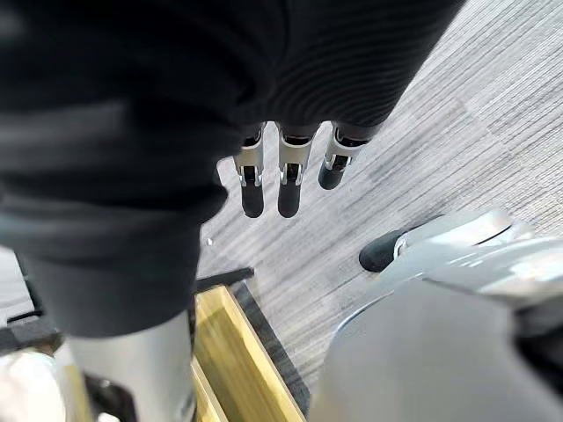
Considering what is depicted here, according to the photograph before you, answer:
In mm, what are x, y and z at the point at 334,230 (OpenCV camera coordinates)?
(131, 19, 570)

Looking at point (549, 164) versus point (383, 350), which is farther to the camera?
point (549, 164)

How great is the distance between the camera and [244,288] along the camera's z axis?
0.677m

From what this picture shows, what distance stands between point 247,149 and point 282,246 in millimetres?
502

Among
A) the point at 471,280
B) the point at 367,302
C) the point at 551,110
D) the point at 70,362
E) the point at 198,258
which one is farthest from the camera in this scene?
the point at 551,110

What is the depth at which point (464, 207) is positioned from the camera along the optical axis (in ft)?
1.533

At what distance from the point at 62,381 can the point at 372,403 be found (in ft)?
1.032

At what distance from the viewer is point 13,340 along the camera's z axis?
10.62 inches

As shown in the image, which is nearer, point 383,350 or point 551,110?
point 383,350

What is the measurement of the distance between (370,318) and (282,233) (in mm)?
499

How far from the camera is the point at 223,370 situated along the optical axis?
0.569m

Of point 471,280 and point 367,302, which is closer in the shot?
point 471,280

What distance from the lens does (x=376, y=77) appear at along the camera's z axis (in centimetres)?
6.4

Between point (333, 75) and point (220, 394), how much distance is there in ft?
2.164

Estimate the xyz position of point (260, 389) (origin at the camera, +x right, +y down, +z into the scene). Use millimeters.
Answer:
(-28, 345, 545)

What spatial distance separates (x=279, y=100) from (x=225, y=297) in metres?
0.567

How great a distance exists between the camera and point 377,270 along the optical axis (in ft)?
1.720

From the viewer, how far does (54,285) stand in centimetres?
4.9

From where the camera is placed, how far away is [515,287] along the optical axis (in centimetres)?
7.1

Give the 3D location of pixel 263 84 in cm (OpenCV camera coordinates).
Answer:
(-0.2, -2.9, 5.7)

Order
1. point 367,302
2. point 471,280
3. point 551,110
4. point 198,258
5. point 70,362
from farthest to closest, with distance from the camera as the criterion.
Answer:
point 551,110 > point 70,362 > point 367,302 > point 471,280 > point 198,258

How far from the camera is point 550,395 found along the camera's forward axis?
0.053 meters

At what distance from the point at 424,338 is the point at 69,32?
0.313 feet
